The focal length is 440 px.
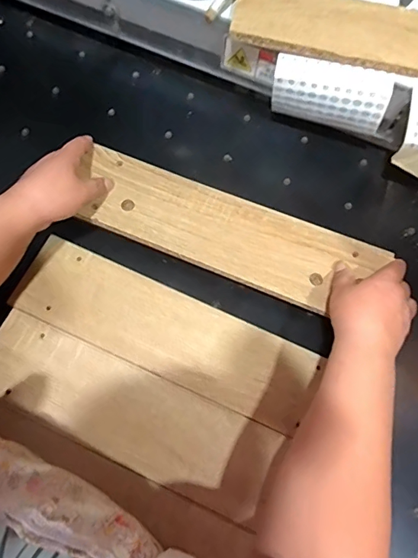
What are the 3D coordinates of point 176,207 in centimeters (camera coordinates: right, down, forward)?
(-3.7, -8.1, 50.0)

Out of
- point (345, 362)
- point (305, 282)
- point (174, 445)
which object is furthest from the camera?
point (305, 282)

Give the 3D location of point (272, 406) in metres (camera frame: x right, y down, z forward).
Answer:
(0.064, 0.129, 0.447)

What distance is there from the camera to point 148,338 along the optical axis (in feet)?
1.528

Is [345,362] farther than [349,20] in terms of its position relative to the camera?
No

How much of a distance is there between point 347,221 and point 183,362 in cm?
27.1

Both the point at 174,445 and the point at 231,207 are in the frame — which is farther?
the point at 231,207

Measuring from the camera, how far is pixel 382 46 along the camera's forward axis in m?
0.486

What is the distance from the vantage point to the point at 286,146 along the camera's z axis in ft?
1.921

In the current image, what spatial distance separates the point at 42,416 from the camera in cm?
43.3

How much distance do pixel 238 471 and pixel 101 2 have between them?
564mm

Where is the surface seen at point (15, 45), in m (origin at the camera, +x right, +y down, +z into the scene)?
(-0.265, -0.320, 0.605)

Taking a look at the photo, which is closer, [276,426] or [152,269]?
[276,426]

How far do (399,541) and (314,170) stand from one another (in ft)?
1.394

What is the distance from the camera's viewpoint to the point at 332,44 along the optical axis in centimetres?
48.5

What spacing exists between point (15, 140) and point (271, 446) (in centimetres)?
47.3

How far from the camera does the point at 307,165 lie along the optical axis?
0.575 metres

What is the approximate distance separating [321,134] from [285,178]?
86mm

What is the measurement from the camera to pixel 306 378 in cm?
45.6

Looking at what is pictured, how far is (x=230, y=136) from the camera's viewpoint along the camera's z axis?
0.583m

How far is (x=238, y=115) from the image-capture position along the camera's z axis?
0.594 m

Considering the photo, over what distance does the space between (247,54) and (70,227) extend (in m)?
0.292

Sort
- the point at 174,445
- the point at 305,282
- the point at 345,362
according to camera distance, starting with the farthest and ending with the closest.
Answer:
the point at 305,282 > the point at 174,445 > the point at 345,362
